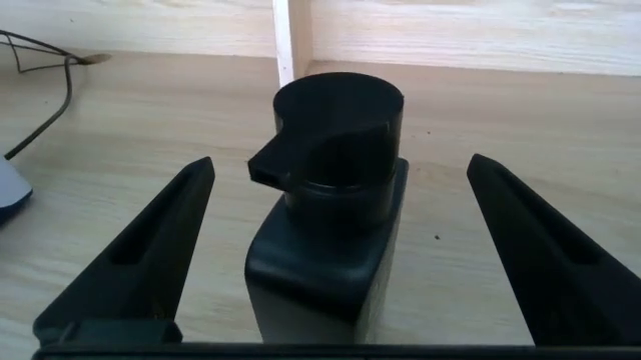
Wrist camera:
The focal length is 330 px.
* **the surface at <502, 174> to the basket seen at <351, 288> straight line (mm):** not in view
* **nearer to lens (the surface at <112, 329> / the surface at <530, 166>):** surface at <112, 329>
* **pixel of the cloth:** cloth not visible
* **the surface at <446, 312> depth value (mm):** 188
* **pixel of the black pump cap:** <340, 119>
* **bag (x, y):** not visible
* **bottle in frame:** 1
